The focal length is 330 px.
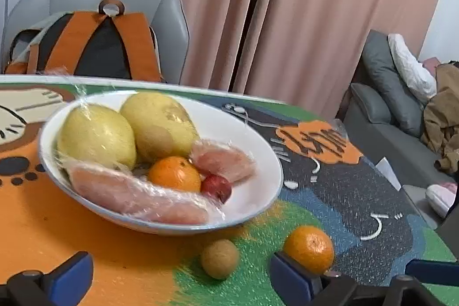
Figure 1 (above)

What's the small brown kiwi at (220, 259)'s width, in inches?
Looks like 1.1 inches.
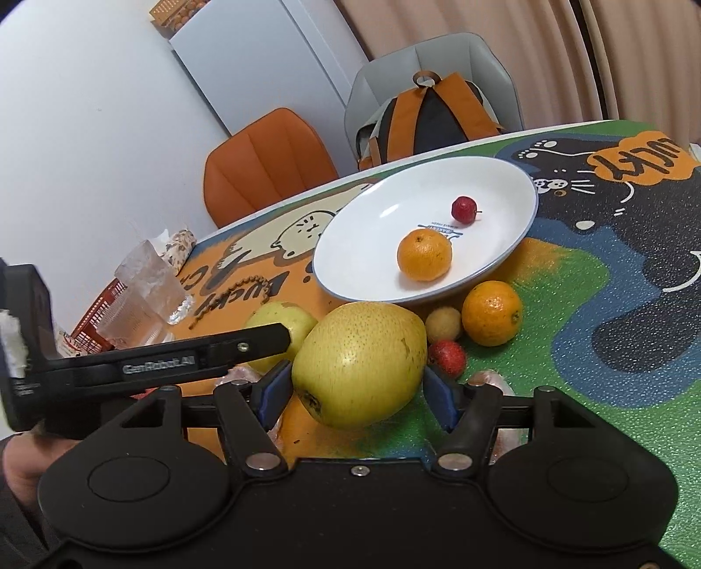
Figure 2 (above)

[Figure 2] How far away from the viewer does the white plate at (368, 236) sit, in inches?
Somewhere near 13.0 inches.
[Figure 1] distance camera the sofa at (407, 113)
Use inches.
The camera is 63.9 inches from the sofa at (407, 113).
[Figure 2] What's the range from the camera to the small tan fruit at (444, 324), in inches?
That's 7.9 inches.
